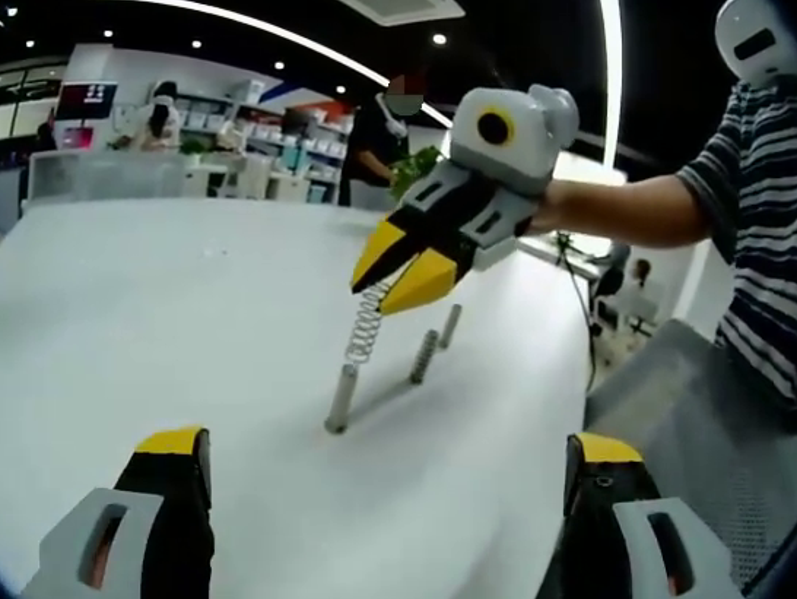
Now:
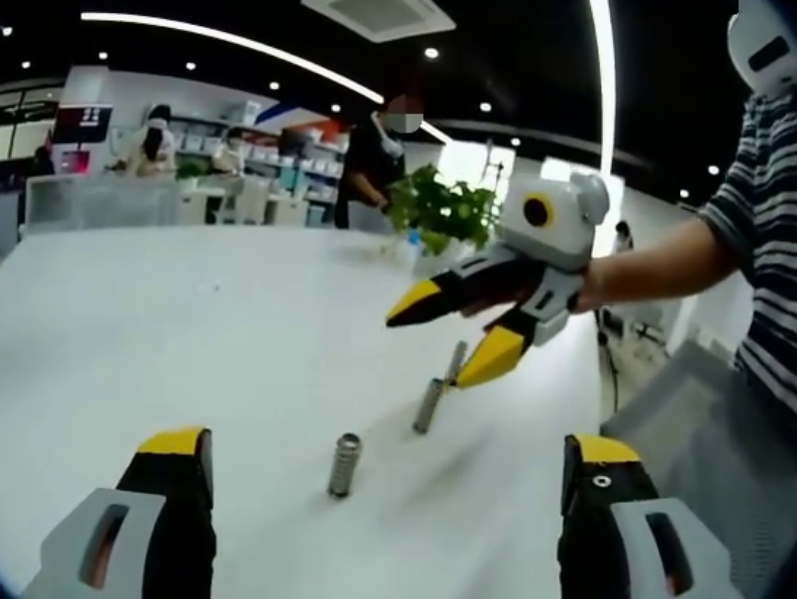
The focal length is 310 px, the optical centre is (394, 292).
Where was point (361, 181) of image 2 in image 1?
[367, 158]
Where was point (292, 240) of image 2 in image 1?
[294, 214]
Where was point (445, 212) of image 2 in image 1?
hidden
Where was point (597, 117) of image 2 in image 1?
[602, 112]
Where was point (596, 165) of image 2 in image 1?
[599, 157]
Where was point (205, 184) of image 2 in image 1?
[207, 161]
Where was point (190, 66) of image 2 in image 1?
[196, 44]
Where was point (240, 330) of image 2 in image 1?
[245, 290]
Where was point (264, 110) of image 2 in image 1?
[269, 89]
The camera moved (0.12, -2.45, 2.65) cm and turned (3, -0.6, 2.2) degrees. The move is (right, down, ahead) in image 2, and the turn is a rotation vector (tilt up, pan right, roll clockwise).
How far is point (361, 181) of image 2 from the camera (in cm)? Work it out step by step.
Same point in image 1: (367, 158)
Lens distortion: too large to triangulate
Estimated depth ≈ 146.7 cm
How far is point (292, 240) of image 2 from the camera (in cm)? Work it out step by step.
Same point in image 1: (294, 214)
Lens distortion: small
Corrected for the turn = (294, 214) rotated by (-3, 0.6, -2.2) degrees = (296, 235)
Shift in y = 235 - 240 = -5 px, too small to triangulate
Estimated depth ≈ 98.2 cm
